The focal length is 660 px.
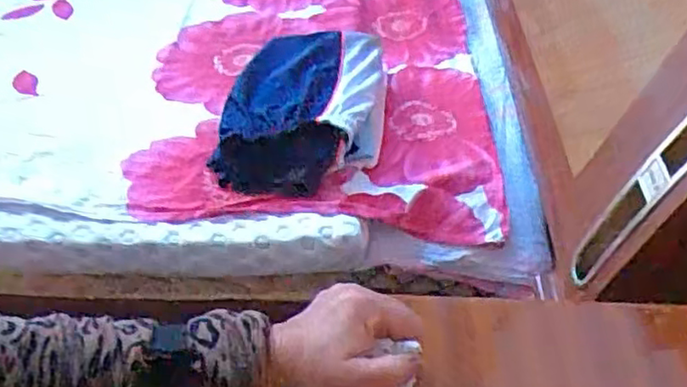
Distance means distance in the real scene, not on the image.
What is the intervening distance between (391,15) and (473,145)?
1.197 ft

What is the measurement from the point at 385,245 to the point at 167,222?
265 millimetres

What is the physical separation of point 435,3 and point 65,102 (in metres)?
0.64

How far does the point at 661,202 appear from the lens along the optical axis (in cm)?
57.8

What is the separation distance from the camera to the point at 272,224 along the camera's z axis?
794 millimetres

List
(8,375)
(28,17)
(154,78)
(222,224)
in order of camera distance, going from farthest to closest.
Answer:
(28,17), (154,78), (222,224), (8,375)

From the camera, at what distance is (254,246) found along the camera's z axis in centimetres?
78.6

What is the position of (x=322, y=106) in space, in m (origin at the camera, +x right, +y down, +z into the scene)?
(-0.027, -0.111, 0.850)

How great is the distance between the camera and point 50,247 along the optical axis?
0.78 m

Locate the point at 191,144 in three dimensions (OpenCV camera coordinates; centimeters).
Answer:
(-20.4, -6.6, 89.2)

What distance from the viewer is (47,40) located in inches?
42.96

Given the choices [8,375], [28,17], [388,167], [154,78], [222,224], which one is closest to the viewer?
[8,375]

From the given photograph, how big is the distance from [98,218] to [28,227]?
7.9 cm

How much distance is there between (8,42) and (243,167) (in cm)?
51.4

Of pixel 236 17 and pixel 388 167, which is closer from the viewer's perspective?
pixel 388 167

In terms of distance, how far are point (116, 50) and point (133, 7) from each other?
0.453 ft

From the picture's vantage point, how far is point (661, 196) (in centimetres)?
57.5

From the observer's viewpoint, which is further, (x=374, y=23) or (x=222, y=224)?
(x=374, y=23)

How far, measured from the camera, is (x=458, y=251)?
2.670 feet

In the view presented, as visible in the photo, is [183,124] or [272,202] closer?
[272,202]

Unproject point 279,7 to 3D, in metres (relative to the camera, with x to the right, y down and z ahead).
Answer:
(-0.112, -0.326, 1.162)

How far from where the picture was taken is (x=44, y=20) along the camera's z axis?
113.3 centimetres

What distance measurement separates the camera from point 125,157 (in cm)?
87.7
